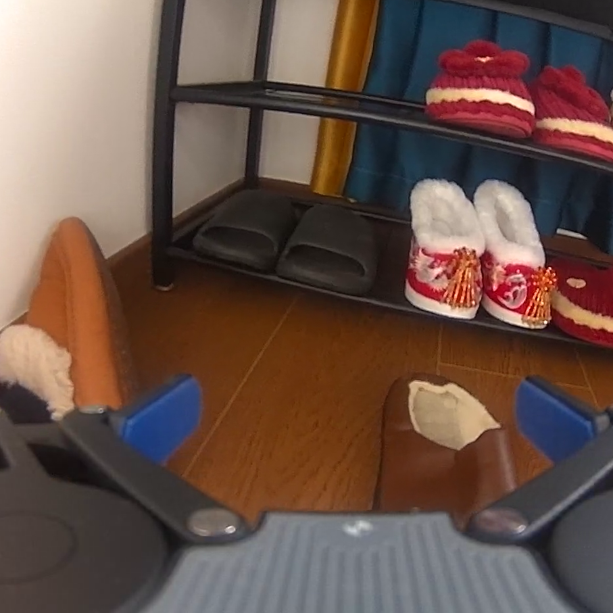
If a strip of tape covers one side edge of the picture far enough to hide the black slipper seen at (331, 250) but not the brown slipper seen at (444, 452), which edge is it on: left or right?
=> left
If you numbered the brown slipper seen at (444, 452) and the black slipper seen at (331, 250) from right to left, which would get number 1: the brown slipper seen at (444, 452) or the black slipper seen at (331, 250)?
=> the brown slipper
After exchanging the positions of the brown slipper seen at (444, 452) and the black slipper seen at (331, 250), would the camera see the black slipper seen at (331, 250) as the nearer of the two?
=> yes
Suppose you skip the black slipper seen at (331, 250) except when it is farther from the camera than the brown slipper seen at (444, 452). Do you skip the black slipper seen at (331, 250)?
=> no
